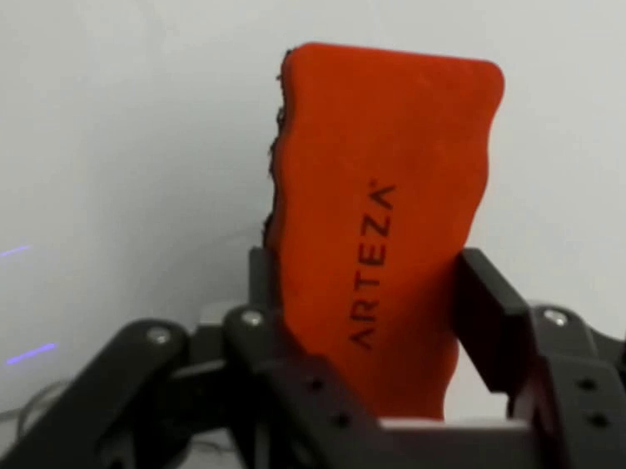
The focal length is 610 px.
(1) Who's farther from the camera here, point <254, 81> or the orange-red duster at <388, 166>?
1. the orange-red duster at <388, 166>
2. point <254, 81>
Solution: 2.
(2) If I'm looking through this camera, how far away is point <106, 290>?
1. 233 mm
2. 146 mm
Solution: 1.
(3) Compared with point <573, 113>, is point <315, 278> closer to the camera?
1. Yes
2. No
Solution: 1.
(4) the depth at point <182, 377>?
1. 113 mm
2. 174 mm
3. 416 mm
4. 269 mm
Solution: 1.
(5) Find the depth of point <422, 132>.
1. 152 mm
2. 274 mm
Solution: 1.
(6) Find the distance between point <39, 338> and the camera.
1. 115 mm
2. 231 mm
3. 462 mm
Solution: 2.
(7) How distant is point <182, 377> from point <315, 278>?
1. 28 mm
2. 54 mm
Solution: 2.
